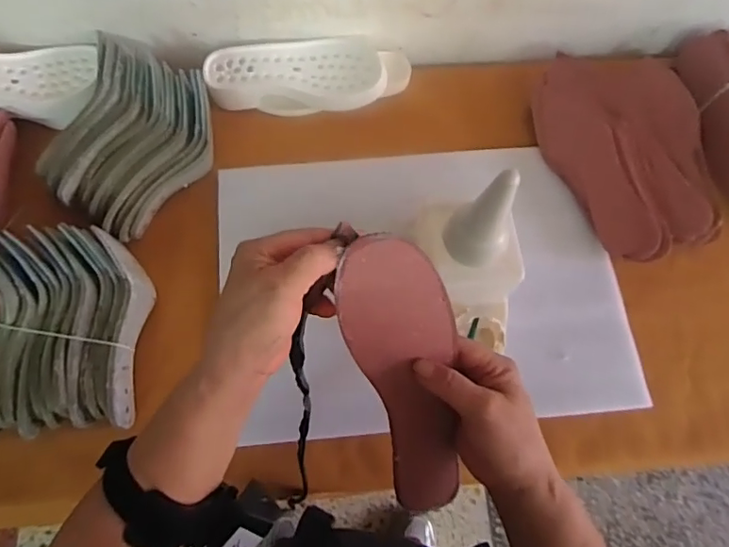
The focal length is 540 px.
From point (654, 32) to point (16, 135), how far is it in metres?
0.942

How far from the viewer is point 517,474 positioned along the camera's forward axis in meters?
0.350

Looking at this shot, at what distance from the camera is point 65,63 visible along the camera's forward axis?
750mm

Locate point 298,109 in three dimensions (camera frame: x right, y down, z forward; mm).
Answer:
(-97, -239, 785)

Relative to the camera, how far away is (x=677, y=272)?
70.6 cm

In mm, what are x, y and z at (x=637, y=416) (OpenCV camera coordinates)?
(319, 167, 643)

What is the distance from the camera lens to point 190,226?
29.75 inches

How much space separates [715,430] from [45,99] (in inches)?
37.65

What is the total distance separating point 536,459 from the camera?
0.355 m

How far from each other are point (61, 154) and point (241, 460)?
1.496 ft

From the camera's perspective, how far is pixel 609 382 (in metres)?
0.660

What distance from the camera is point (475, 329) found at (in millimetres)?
646

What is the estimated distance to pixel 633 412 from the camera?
644 mm

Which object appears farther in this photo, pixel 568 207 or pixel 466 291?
pixel 568 207

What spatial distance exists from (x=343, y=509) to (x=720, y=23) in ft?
3.804

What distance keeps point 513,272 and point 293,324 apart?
0.341 metres

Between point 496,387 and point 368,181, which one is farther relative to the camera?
point 368,181

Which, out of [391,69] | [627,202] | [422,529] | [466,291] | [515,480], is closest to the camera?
[515,480]

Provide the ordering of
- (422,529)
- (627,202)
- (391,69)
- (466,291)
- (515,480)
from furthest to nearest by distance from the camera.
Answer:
(422,529)
(391,69)
(627,202)
(466,291)
(515,480)

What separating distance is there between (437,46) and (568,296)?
433 millimetres

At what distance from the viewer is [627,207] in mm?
698

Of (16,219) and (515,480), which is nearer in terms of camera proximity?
(515,480)

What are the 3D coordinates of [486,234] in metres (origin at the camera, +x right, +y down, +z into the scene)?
(0.119, -0.038, 0.535)
